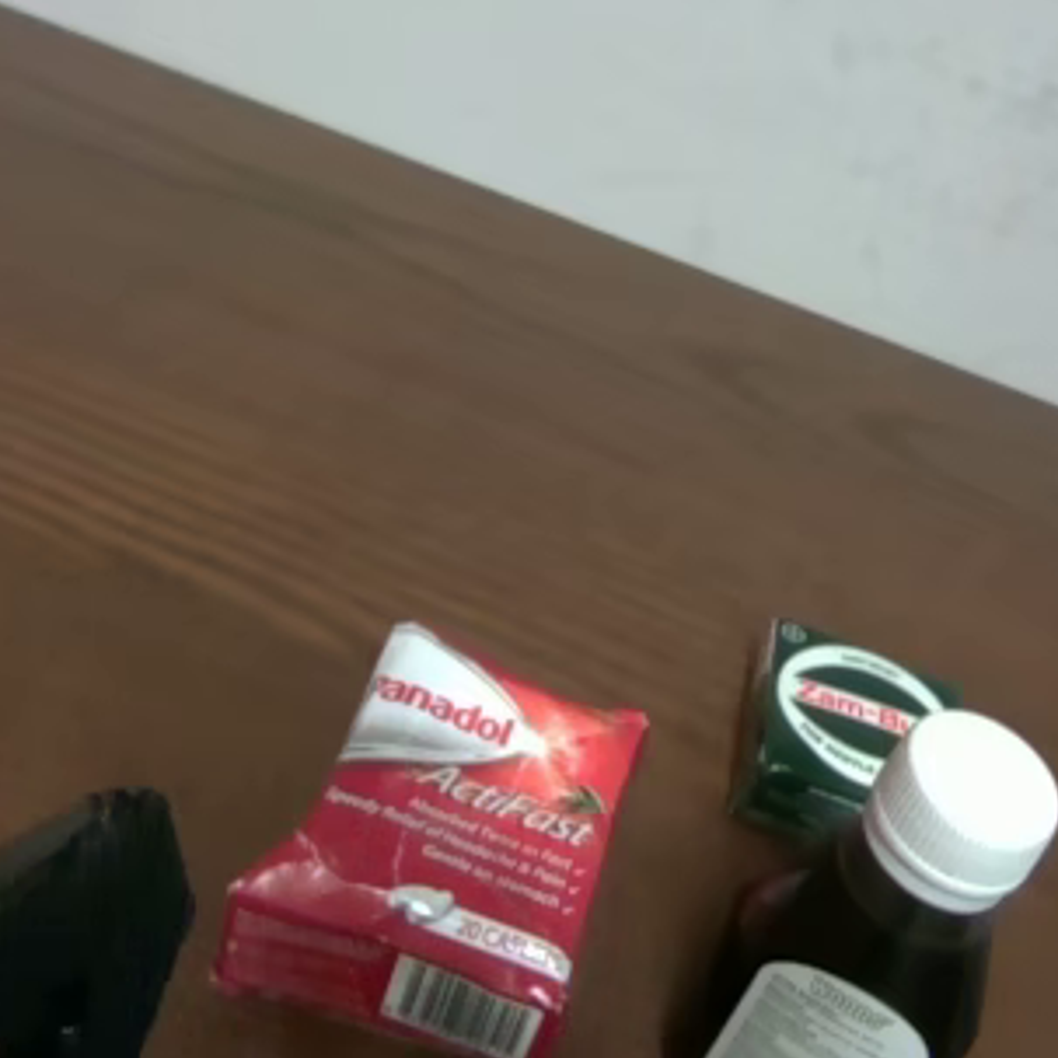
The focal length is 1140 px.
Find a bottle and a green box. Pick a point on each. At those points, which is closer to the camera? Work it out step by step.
Bottle: pixel (850, 961), depth ≈ 20.6 cm
Green box: pixel (836, 703), depth ≈ 33.3 cm
Compare the depths: 20.6 < 33.3
Closer to the camera: bottle
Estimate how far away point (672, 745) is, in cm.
33.3
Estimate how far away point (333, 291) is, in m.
0.487
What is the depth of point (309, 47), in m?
0.614
